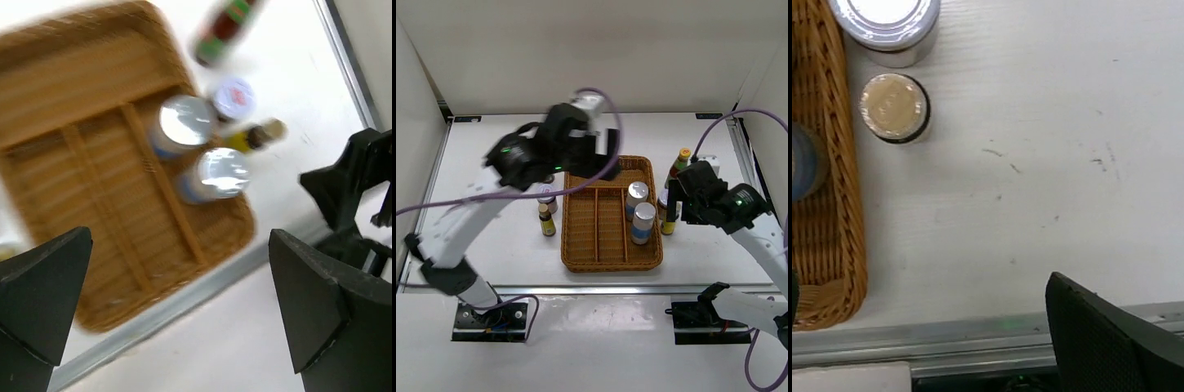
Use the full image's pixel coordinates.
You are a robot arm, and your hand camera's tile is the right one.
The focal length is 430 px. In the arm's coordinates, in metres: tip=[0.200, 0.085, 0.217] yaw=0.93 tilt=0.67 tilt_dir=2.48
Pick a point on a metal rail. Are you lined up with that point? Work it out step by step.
Metal rail: at (1026, 333)
Spot straight below the gripper: (927, 198)
Gap right in the picture ≈ 0.089 m
Gap up in the picture ≈ -0.121 m
Picture right, in the arm's axes = (cos(yaw), sin(yaw)) = (cos(0.93), sin(0.93)) = (0.598, 0.802)
Picture up, in the arm's axes = (-sin(yaw), cos(yaw)) = (-0.802, 0.598)
Move = gap right × picture right + gap up × picture up = 0.089 × (0.598, 0.802) + (-0.121) × (-0.802, 0.598) = (0.150, -0.001) m
New position = tip + move = (0.200, 0.085) + (0.150, -0.001) = (0.350, 0.084) m
Length of the move = √(0.150² + (-0.001)²) = 0.150 m
Lined up (within 0.02 m)? 0.150 ≥ 0.02, so no
